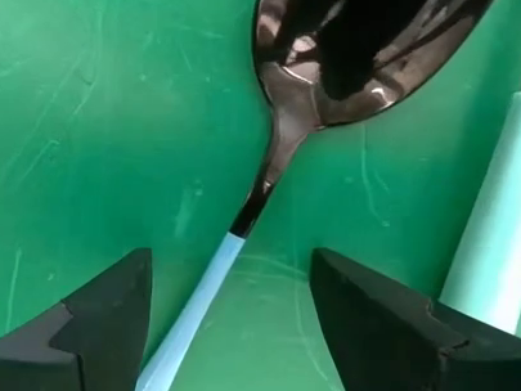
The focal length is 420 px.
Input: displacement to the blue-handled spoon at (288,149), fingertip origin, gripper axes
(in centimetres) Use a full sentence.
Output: For the jaws to reach the blue-handled spoon at (288,149), they need to travel 0.9 centimeters to the right, 3.3 centimeters up and 0.3 centimeters back.
